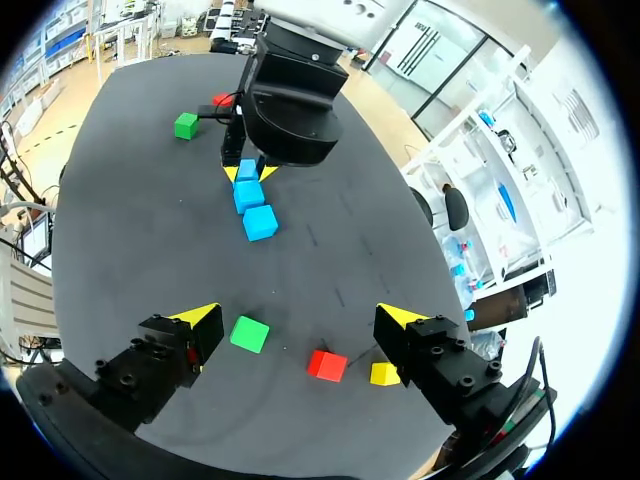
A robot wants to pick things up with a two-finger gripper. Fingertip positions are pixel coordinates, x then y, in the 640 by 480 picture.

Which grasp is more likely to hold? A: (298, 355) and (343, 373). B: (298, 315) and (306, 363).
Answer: A

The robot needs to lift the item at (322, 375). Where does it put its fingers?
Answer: [[293, 359], [348, 366]]

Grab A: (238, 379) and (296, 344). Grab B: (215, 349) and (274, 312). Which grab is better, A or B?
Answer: B

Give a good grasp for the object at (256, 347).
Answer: [[223, 322], [269, 342]]

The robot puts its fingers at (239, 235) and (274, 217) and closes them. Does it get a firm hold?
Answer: Yes

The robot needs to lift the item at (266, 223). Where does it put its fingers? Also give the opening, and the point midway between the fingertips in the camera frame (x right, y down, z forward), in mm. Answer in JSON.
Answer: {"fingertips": [[229, 232], [283, 220]], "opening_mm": 72, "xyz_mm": [-59, -8, 253]}

